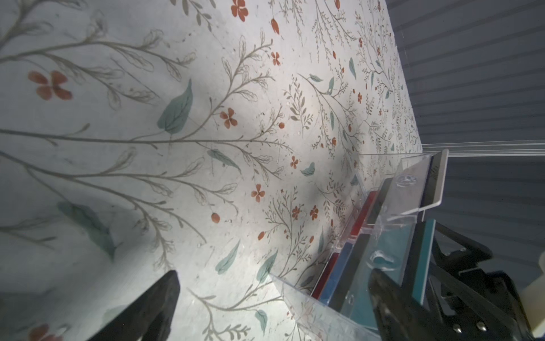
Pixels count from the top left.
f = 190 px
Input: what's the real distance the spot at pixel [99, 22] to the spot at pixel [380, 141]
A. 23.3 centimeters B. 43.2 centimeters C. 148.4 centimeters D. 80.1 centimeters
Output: B
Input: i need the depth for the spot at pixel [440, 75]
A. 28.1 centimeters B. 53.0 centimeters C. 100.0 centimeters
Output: B
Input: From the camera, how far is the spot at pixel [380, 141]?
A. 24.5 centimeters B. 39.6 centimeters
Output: B
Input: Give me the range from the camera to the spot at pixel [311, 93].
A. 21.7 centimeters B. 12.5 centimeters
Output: A
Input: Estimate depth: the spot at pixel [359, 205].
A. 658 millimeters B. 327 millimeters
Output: B
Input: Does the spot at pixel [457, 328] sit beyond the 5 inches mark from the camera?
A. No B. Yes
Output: B
